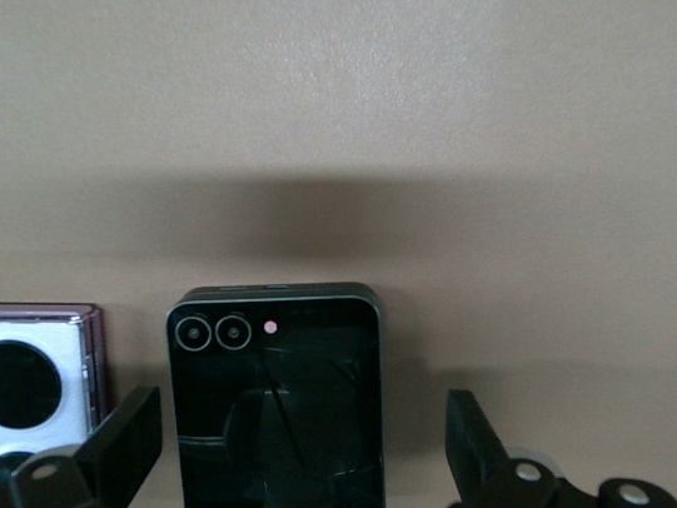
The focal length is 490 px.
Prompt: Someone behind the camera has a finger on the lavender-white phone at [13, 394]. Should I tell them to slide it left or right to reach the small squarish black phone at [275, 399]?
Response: right

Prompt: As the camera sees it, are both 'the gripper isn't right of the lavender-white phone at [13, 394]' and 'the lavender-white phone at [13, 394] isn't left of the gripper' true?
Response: no

